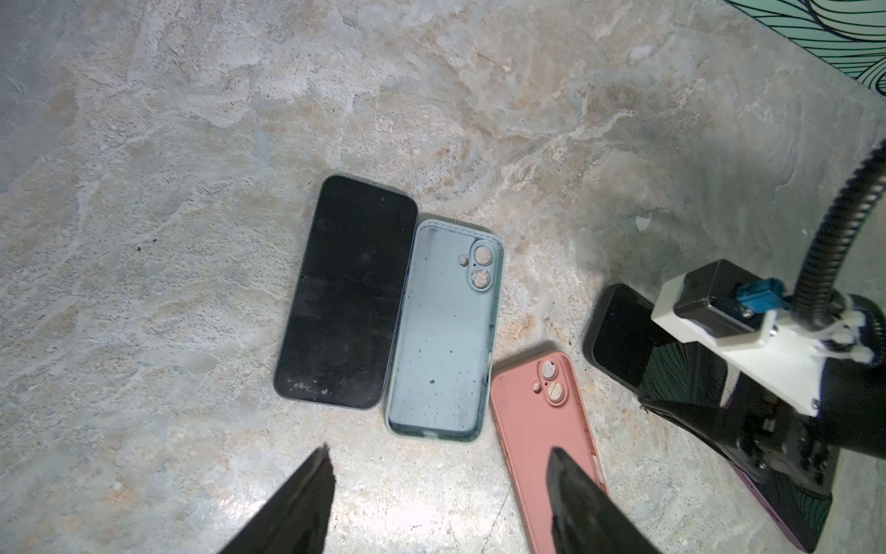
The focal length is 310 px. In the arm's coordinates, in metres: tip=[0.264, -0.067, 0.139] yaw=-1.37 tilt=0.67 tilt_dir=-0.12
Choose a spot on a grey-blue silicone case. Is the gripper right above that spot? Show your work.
Grey-blue silicone case: at (438, 393)
Going straight down, the gripper lands at: (388, 394)
Offset right in the image ≈ 0.037 m
Offset up in the image ≈ -0.002 m
Image right, in the arm's axes = (cos(yaw), sin(yaw)) = (cos(-1.37), sin(-1.37)) = (0.199, -0.980)
Image up, in the arm's axes = (-sin(yaw), cos(yaw)) = (0.980, 0.199)
Move = offset right × image right + offset up × image up = 0.037 × (0.199, -0.980) + (-0.002) × (0.980, 0.199) = (0.005, -0.037) m
Target = tip + move = (0.264, -0.067) + (0.005, -0.037) = (0.269, -0.104) m
Distance to move = √(0.005² + (-0.037)²) = 0.037 m
Lined up (within 0.02 m)? 0.037 ≥ 0.02, so no
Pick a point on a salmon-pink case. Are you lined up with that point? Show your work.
Salmon-pink case: at (540, 418)
Going straight down, the gripper lands at: (388, 394)
Offset right in the image ≈ 0.123 m
Offset up in the image ≈ -0.024 m
Image right, in the arm's axes = (cos(yaw), sin(yaw)) = (cos(-1.37), sin(-1.37)) = (0.199, -0.980)
Image up, in the arm's axes = (-sin(yaw), cos(yaw)) = (0.980, 0.199)
Move = offset right × image right + offset up × image up = 0.123 × (0.199, -0.980) + (-0.024) × (0.980, 0.199) = (0.001, -0.125) m
Target = tip + move = (0.264, -0.067) + (0.001, -0.125) = (0.265, -0.192) m
Distance to move = √(0.001² + (-0.125)²) = 0.125 m
Lined up (within 0.02 m)? 0.125 ≥ 0.02, so no
